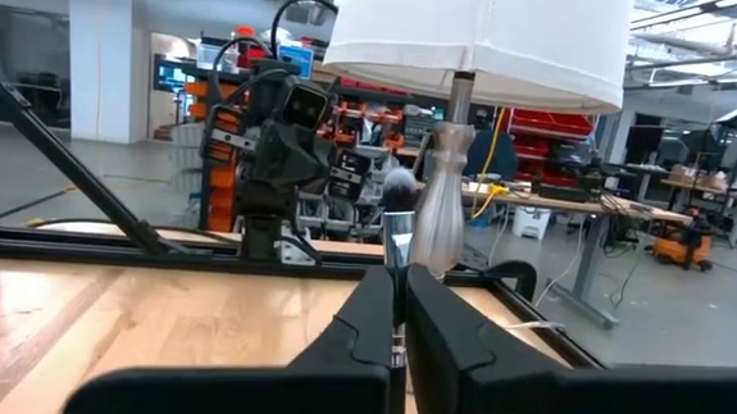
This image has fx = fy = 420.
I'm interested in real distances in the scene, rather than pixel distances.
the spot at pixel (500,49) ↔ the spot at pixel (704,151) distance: 6.02 metres
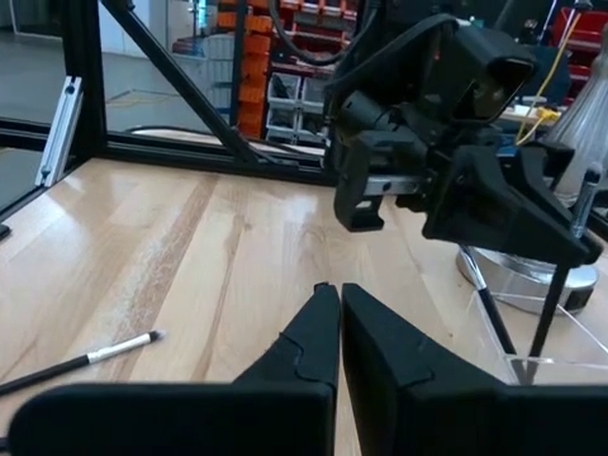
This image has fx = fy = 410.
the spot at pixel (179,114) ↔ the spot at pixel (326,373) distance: 3.67 metres
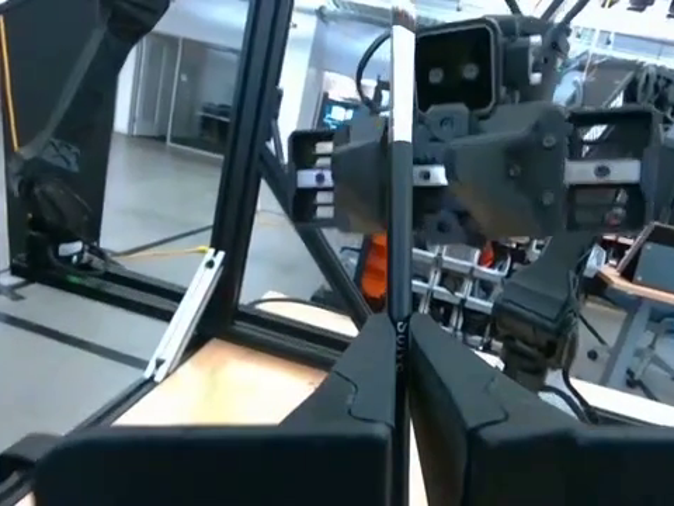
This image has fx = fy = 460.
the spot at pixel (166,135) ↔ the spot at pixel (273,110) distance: 4.87 metres
